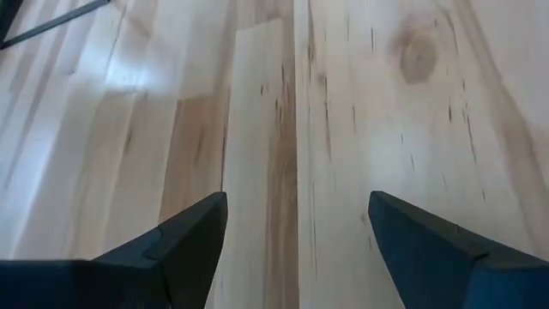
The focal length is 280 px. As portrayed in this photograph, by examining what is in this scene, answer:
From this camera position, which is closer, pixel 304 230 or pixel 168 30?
pixel 304 230

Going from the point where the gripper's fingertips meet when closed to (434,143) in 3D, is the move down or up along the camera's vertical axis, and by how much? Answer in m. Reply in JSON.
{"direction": "up", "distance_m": 0.025}

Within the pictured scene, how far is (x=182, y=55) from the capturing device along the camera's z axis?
0.699 feet

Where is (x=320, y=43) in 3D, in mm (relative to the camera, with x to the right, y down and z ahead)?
(26, -68, 167)

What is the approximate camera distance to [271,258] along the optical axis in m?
0.132

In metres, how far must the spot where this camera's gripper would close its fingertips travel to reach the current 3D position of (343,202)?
0.028

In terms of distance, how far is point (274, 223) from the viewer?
0.451 feet

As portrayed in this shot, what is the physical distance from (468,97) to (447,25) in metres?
0.043

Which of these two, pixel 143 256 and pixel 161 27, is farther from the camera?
pixel 161 27

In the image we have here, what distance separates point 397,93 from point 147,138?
0.533 feet

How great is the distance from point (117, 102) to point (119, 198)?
0.279ft

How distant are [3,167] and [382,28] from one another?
0.336 m

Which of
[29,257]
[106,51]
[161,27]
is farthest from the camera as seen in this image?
[106,51]

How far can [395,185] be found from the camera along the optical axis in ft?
0.403

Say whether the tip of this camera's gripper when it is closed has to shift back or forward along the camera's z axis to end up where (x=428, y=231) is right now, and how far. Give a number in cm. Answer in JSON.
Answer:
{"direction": "back", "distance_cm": 3.7}

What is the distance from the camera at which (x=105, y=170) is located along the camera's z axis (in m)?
0.200

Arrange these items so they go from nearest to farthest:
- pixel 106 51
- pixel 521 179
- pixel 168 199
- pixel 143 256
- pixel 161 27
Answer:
pixel 143 256
pixel 521 179
pixel 168 199
pixel 161 27
pixel 106 51

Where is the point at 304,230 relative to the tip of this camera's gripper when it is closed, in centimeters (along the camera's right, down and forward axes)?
(0.3, 1.6, 2.1)

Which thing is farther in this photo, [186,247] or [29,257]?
[29,257]

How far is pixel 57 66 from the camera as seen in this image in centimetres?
28.5

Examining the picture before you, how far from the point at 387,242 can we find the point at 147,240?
0.073 metres

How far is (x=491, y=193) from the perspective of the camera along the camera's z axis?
0.108 meters

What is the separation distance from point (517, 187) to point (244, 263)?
0.120 metres

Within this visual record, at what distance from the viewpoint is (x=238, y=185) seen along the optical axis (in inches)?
6.02

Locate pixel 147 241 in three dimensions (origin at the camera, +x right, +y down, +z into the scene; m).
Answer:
(-0.030, 0.020, 0.065)

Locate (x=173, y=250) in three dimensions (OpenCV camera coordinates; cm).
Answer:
(-2.3, 2.1, 6.2)

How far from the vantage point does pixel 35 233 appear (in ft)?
0.667
